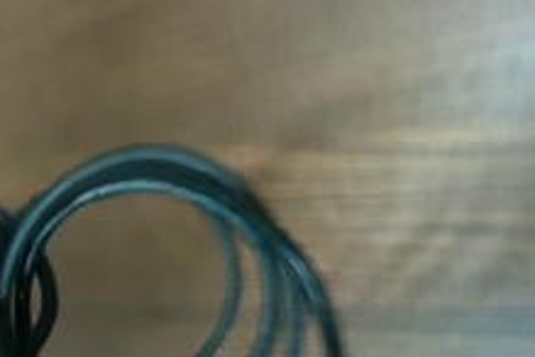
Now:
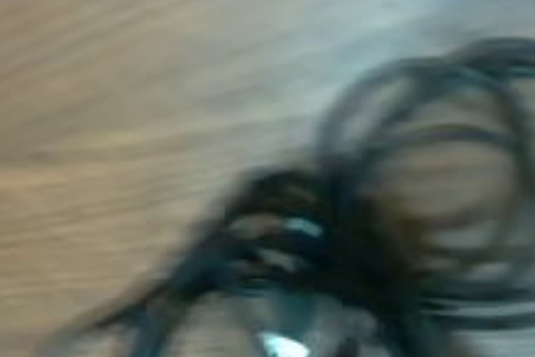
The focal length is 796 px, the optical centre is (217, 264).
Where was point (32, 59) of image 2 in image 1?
[327, 49]
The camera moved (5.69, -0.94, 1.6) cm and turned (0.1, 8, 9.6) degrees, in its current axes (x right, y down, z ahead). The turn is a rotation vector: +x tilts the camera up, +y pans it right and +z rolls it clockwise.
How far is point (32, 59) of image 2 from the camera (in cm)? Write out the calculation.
In image 1: (327, 49)
Lens distortion: small
Corrected for the turn = (327, 49) rotated by (-0.1, -8, -9.6) degrees = (179, 46)
Disparity in x = 179 - 32 = 147 px
Pixels from centre = 179 - 217 = -38 px
Depth = (focal length * move right - pixels from centre * move ahead) / disparity = (796 * 5.69 - (-38) * 1.6) / 147 = (4529.24 - (-60.8)) / 147 = 4590.04 / 147 = 31.2 cm
